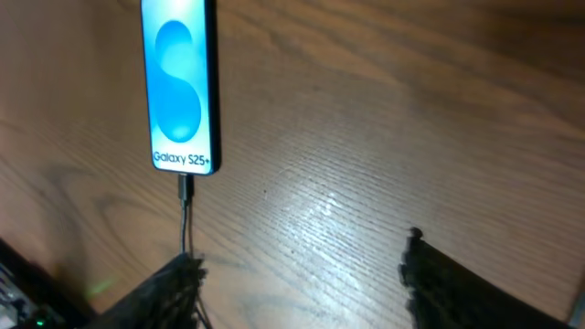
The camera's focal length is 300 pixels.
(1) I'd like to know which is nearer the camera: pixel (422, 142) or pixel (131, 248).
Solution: Pixel (422, 142)
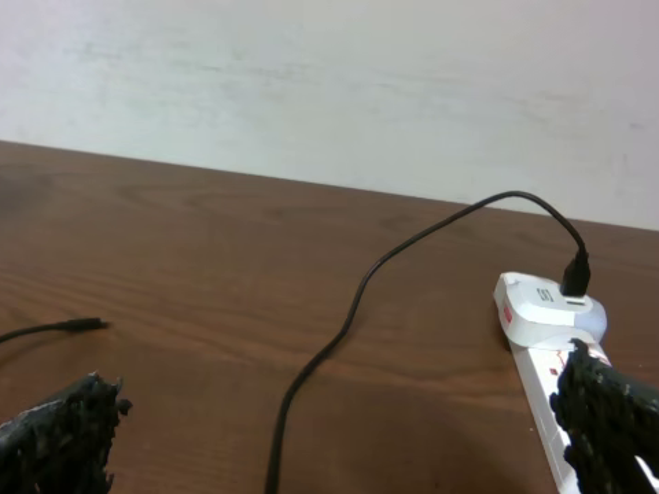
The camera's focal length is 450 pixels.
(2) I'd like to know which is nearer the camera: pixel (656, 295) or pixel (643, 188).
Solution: Pixel (656, 295)
